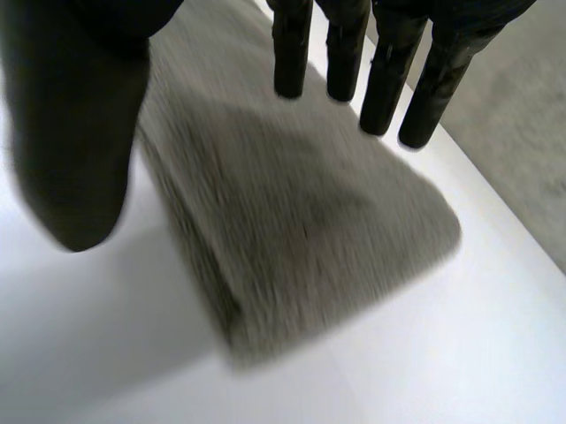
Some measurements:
Q1. what depth is the point at (524, 64) at
I need it in metres. Round it. Leave out the unit.
A1. 0.55

Q2. What distance is there between the point at (455, 92) and the point at (563, 87)? I need it in metres. Round it. Leave out the unit.
A2. 0.15

Q3. Where along the depth axis is the point at (455, 92), counting from the camera? I need it in metres. Round it. Leave out the unit.
A3. 0.62

Q4. Which one is closer to the lens, the point at (469, 106) or the point at (563, 87), in this image?
A4. point at (563, 87)

Q5. quick check: the point at (463, 143) or the point at (547, 105) closer to cam?
A5. point at (547, 105)

Q6. Judge whether the point at (467, 132) lies more than 0.88 m away from the camera.
A6. No.

Q7. Measure the point at (469, 106) to the point at (547, 105), straight line. I need it in metres. Round it. Leave out the unit.
A7. 0.11

